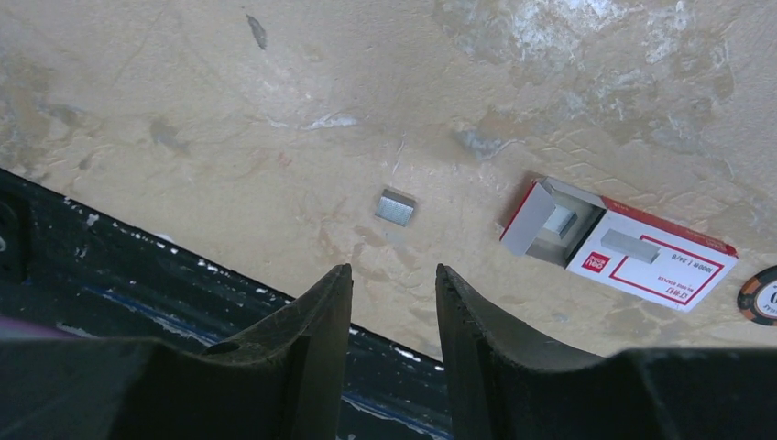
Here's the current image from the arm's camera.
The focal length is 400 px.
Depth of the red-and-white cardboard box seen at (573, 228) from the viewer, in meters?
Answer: Roughly 0.194 meters
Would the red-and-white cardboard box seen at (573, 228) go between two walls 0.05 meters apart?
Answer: Yes
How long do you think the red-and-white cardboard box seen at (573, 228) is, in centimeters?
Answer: Roughly 10.3 centimeters
